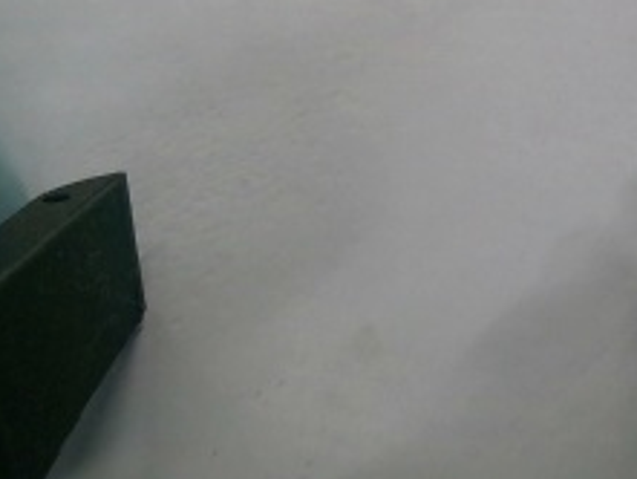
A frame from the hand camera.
Please report the distance between the lens and the spot at pixel (128, 240). Roughly is fine.

It's 3 inches away.

Please report the distance between the lens and the spot at pixel (125, 376). Roughly is fine.

It's 4 inches away.

Please report the distance between the lens and the spot at pixel (47, 339). Roughly is fine.

It's 3 inches away.

Please report the distance between the lens and the spot at pixel (36, 163). Roughly is fine.

It's 5 inches away.

Please report the distance between the lens and the spot at pixel (436, 289). Roughly is fine.

It's 4 inches away.

Please report the distance between the lens and the spot at pixel (526, 347). Roughly is fine.

It's 4 inches away.

please estimate depth for the spot at pixel (61, 174)
Roughly is fine.

Depth: 4 inches.

